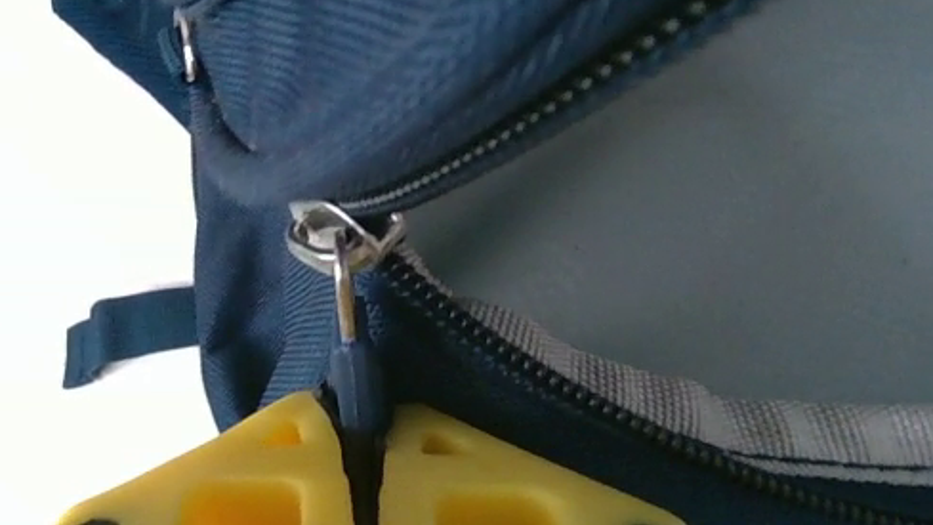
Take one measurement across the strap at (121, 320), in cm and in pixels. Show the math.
Actual size ≈ 2.5 cm
Edge pixels: (113, 298), (134, 355)
Apparent size = √((134 − 113)² + (355 − 298)²) = 61 px
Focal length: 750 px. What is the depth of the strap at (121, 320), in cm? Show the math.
Depth = focal length × actual size / apparent size = 750 × 2.5 / 61 = 30.7 cm
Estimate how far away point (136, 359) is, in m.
0.29
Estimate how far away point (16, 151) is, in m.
0.37
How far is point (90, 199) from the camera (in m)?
0.33
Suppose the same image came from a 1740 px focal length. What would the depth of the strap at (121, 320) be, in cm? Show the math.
Depth = focal length × actual size / apparent size = 1740 × 2.5 / 61 = 71.3 cm
